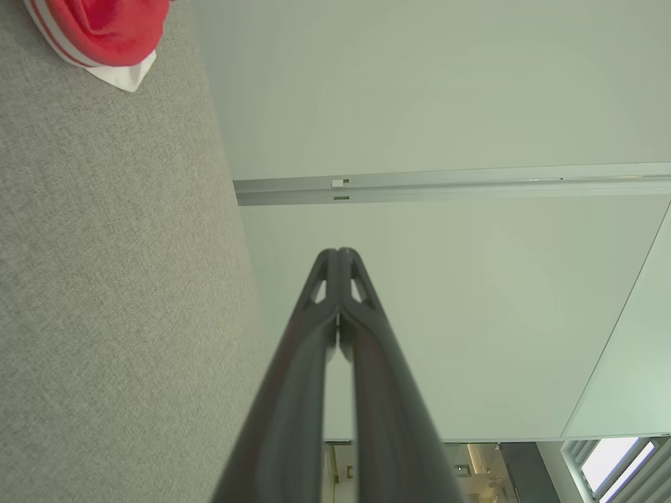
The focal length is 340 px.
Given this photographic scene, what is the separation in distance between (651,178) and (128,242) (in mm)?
879

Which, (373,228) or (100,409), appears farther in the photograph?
(373,228)

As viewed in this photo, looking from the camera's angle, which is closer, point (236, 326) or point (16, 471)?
point (16, 471)

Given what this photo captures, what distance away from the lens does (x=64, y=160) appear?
0.16 meters

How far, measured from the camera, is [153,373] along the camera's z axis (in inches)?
8.91

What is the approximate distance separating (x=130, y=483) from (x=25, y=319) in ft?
0.42

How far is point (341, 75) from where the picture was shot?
1.865 ft

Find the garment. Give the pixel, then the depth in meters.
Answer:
(110, 27), 0.139 meters

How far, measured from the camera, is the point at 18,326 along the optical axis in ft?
0.45

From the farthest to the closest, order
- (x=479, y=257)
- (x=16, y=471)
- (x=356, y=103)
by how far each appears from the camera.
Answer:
(x=479, y=257) → (x=356, y=103) → (x=16, y=471)

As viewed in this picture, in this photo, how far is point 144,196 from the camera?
22.0 cm

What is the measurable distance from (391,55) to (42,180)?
541 millimetres

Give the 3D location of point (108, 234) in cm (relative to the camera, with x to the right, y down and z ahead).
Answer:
(-12.8, -1.0, 18.7)

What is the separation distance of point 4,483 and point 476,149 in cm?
69.8

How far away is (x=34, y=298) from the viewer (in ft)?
0.47

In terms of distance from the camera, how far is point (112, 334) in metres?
0.19

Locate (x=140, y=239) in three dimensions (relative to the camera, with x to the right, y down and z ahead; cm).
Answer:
(-12.6, -0.8, 21.5)

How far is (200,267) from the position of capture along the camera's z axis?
296mm
